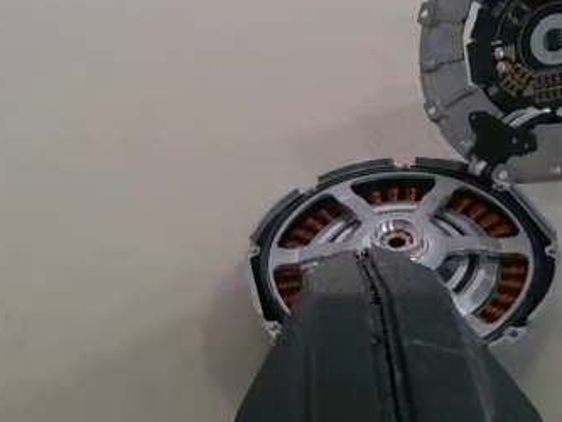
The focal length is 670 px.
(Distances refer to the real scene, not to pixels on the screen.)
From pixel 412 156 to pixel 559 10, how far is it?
0.09 m

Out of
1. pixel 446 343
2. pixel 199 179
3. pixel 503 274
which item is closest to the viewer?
pixel 446 343

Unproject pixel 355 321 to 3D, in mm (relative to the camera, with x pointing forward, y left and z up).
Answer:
(73, -8, -12)

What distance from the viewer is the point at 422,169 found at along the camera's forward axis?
18.3 centimetres

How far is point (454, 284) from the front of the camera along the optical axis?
170 millimetres

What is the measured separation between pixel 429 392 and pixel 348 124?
224mm

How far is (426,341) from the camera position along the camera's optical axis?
0.228 ft

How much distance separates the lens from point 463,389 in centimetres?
6.4

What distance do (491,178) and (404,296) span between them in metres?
0.11

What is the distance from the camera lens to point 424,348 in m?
0.07

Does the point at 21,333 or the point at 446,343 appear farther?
the point at 21,333

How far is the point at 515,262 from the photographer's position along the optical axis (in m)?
0.17

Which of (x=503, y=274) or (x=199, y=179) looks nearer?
(x=503, y=274)

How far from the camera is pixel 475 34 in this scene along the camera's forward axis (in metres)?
0.18

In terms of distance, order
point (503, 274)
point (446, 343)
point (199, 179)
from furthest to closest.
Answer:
point (199, 179), point (503, 274), point (446, 343)

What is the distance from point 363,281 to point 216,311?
0.425 feet

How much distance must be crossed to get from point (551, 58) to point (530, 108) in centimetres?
1.4

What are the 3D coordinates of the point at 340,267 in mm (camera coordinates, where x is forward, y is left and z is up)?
(90, -8, -8)

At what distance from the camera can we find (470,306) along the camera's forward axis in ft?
0.54

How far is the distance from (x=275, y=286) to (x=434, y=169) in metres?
0.06

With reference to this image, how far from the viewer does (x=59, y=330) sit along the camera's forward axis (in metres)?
0.21

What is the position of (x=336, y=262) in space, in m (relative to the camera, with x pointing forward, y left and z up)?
(0.093, -0.008, -0.007)
